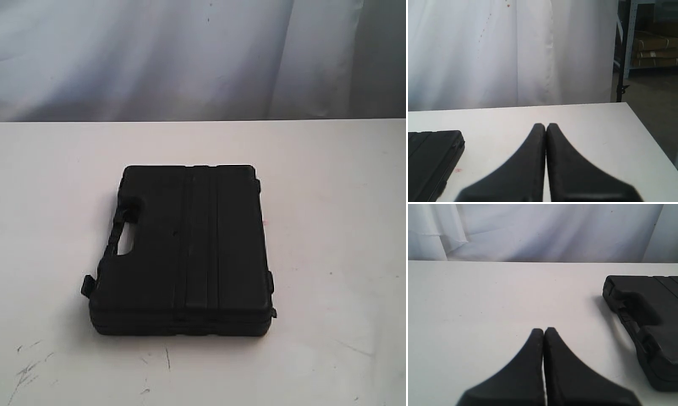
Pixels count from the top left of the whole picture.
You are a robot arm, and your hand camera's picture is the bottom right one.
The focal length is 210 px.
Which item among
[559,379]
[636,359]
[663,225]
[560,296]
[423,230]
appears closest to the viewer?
[559,379]

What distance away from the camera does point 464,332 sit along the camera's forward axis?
1.301 ft

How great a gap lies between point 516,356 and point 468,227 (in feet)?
2.63

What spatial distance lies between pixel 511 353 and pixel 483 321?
111 mm

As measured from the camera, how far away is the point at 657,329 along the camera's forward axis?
32.0cm

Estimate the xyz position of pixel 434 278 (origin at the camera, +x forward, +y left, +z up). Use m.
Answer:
(0.584, 0.302, 0.049)

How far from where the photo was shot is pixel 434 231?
2.400 ft

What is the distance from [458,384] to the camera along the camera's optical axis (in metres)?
0.30

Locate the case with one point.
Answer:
[648,325]

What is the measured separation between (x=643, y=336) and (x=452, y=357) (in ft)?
1.00

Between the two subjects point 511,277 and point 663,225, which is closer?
point 511,277

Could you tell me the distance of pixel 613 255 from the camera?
878 mm

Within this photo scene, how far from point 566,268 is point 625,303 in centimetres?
26.4

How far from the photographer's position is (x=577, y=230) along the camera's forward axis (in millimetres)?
817

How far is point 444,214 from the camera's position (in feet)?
2.38

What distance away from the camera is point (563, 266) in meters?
0.67

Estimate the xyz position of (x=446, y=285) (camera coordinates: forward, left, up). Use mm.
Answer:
(553, 252, 28)

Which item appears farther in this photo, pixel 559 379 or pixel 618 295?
pixel 618 295
